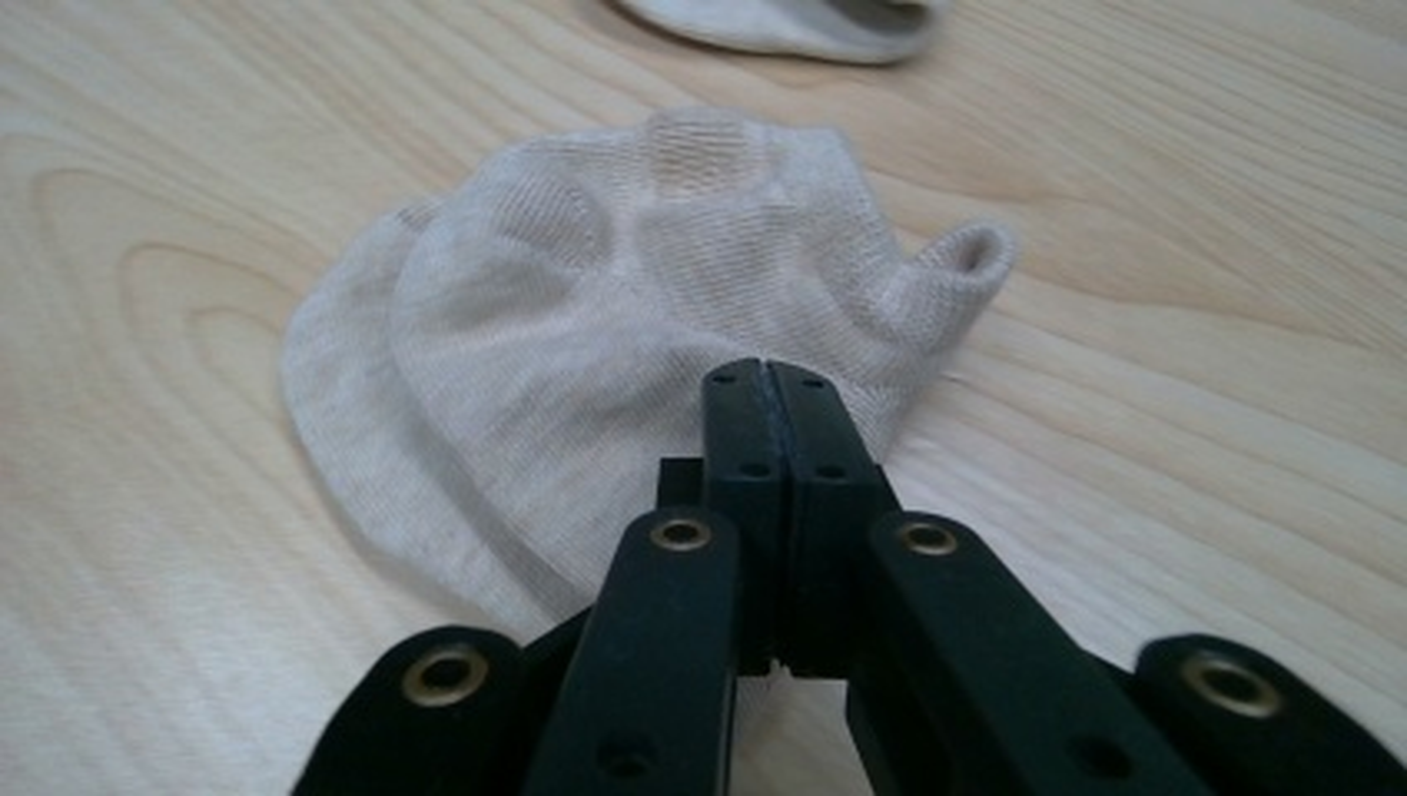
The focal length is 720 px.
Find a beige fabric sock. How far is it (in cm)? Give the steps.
Pixel: (658, 250)
Opposite edges: (332, 491), (873, 208)
Size in pixels = sqrt((873 - 332)^2 + (491 - 208)^2) = 611 px
Actual size: about 8.6 cm
Distance = focal length * actual size / size in pixels = 720 * 8.6 / 611 = 10.1 cm
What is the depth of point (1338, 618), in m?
0.11
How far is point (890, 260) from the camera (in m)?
0.10
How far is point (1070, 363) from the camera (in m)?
0.13
